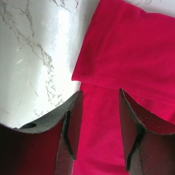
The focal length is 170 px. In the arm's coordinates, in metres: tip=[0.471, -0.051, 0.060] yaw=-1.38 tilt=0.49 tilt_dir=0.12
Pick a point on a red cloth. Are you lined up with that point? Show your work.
Red cloth: at (155, 43)
Where the gripper would land: (99, 76)
Error right in the picture: about 0.058 m
Error up in the picture: about 0.038 m
Picture right, in the arm's axes = (cos(yaw), sin(yaw)) = (cos(-1.38), sin(-1.38)) = (0.190, -0.982)
Picture up, in the arm's axes = (-sin(yaw), cos(yaw)) = (0.982, 0.190)
Move = error right * picture right + error up * picture up = 0.058 * (0.190, -0.982) + 0.038 * (0.982, 0.190) = (0.048, -0.050) m
Target = tip + move = (0.471, -0.051) + (0.048, -0.050) = (0.519, -0.101) m
Distance to move = sqrt(0.048^2 + (-0.050)^2) = 0.069 m
Lined up (within 0.02 m)? 0.069 >= 0.02, so no
